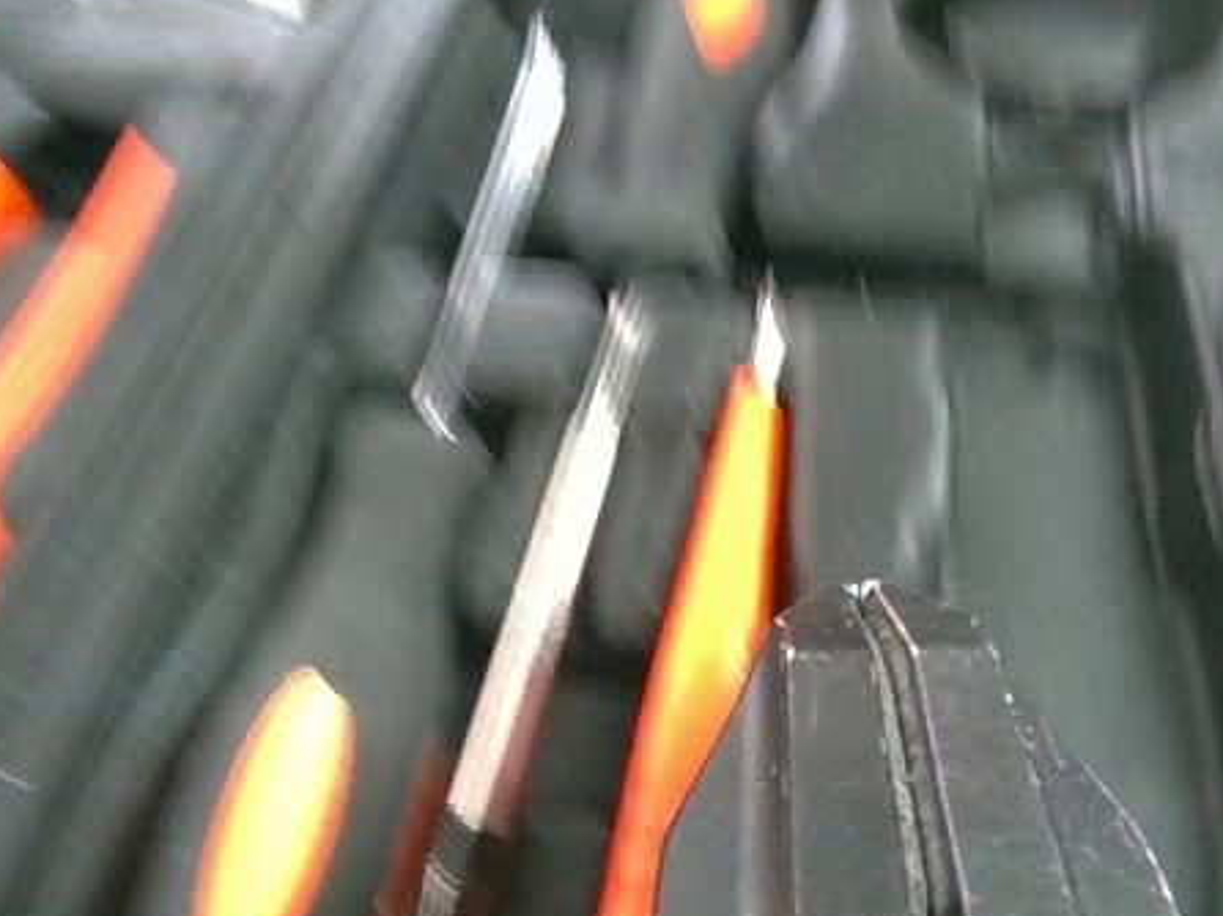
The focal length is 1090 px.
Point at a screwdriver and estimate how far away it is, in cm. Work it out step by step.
Position in the image: (275, 898)
Endpoints: (186, 757), (425, 835)
Size in pixels = √((425 − 186)² + (835 − 757)²) = 251 px
True size ≈ 2.5 cm
Depth = focal length × true size ÷ size in pixels = 1090 × 2.5 ÷ 251 = 10.9 cm
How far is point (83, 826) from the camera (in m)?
0.106
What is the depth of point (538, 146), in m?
0.171
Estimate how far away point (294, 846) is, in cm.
10.3
